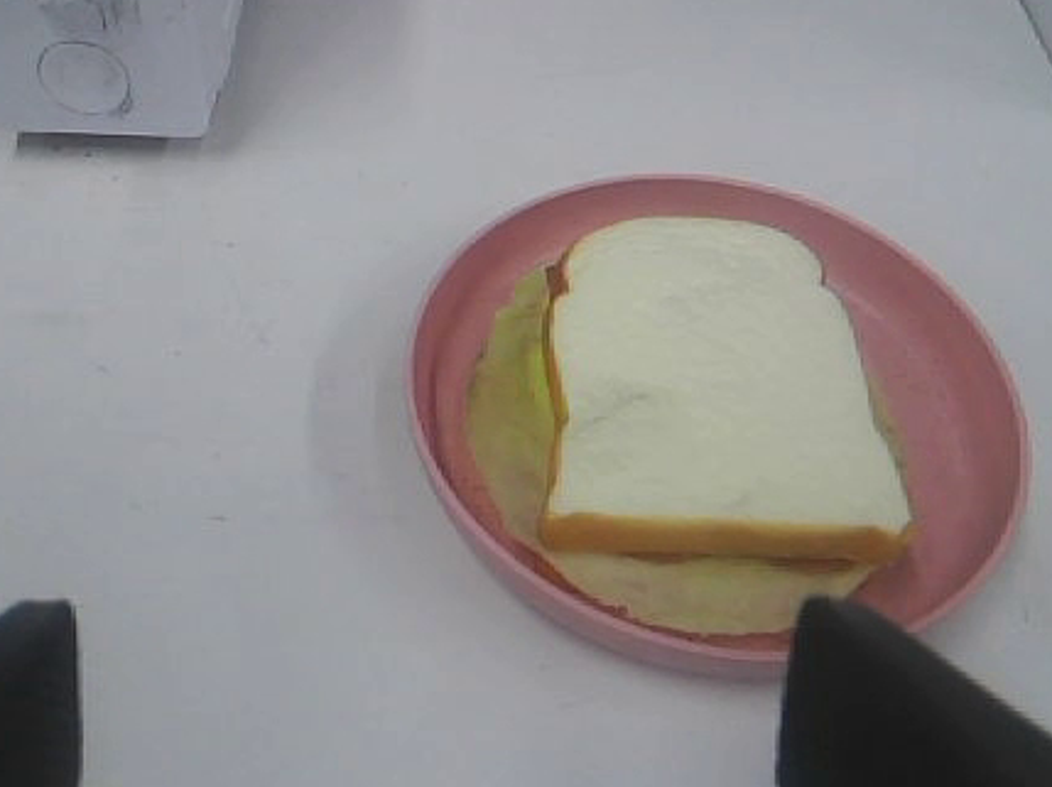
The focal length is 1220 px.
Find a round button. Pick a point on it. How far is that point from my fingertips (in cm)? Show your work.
Where the fingertips would meet: pixel (438, 689), depth: about 12.0 cm
Round button: pixel (84, 74), depth: about 49.3 cm
Ahead = object depth - fingertip depth = 49.3 - 12.0 = 37.3 cm
Right of the fingertips: about -14.1 cm
Down from the fingertips: about -15.0 cm
Distance = sqrt(ahead^2 + right^2 + down^2) = sqrt(37.3^2 + (-14.1)^2 + (-15.0)^2) = 42.6 cm
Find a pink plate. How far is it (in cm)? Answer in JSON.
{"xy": [940, 373], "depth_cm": 45.2}
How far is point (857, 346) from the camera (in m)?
0.409
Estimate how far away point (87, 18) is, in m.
0.472
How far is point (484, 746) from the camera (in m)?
0.371
